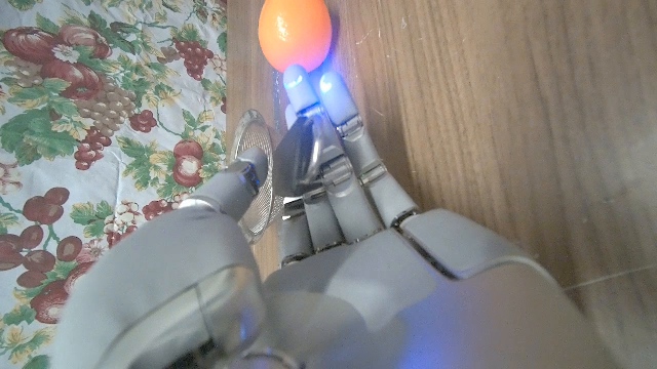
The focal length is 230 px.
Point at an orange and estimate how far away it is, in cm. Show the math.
Pixel: (295, 19)
Endpoints: (259, 35), (331, 35)
Size in the image = 331 - 259 = 72 px
Physical size ≈ 6.9 cm
Distance from the camera = focal length × physical size / size in the image = 230 × 6.9 / 72 = 22.0 cm
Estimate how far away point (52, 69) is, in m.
0.389
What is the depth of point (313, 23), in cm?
21.2
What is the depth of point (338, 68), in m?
0.234
